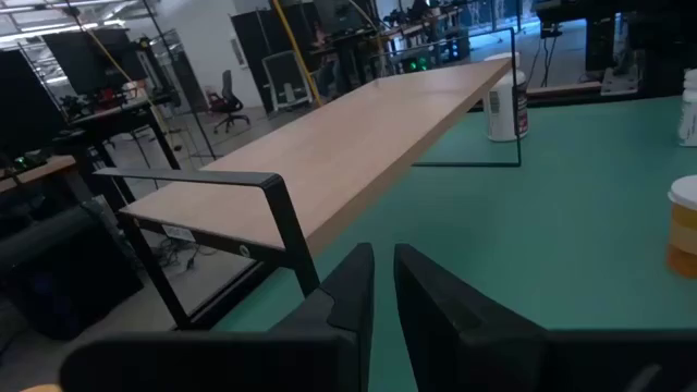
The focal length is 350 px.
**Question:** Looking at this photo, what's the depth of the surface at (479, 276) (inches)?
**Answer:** 12.6 in

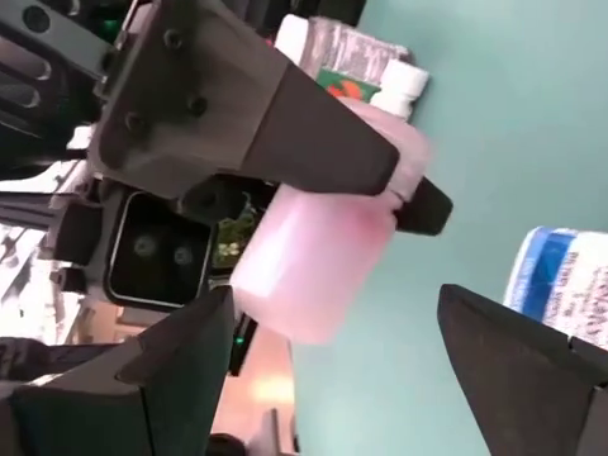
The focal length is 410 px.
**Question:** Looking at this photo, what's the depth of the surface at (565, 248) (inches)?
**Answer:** 5.5 in

